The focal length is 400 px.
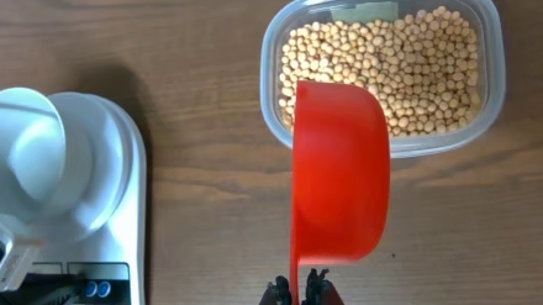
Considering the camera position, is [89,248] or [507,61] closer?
[507,61]

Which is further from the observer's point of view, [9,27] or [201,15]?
[9,27]

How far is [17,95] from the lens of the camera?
345 millimetres

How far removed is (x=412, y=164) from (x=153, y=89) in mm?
256

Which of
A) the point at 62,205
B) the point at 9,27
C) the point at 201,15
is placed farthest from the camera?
the point at 9,27

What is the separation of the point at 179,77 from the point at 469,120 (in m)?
0.27

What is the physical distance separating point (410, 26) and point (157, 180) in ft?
0.84

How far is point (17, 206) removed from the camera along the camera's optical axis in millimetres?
364

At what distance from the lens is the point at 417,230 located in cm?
30.6

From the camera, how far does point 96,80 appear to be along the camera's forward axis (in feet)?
1.40

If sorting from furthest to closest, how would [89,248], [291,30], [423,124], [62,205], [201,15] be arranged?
1. [201,15]
2. [89,248]
3. [62,205]
4. [291,30]
5. [423,124]

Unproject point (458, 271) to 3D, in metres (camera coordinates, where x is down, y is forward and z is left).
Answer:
(0.089, 0.292, -0.141)

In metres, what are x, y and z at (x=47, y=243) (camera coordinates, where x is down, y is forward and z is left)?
(0.082, 0.363, 0.201)

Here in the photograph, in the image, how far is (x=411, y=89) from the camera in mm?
280

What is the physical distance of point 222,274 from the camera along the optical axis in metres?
0.35

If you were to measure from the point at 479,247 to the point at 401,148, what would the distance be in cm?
11.1

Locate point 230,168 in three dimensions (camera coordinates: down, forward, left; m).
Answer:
(0.015, 0.364, 0.037)

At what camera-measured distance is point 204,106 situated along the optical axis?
1.259ft

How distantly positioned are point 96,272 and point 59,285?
3.3 cm

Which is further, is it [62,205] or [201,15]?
[201,15]

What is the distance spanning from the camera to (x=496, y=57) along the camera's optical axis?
249mm

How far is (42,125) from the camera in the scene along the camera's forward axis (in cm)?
37.8

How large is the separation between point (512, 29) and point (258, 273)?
28.9cm
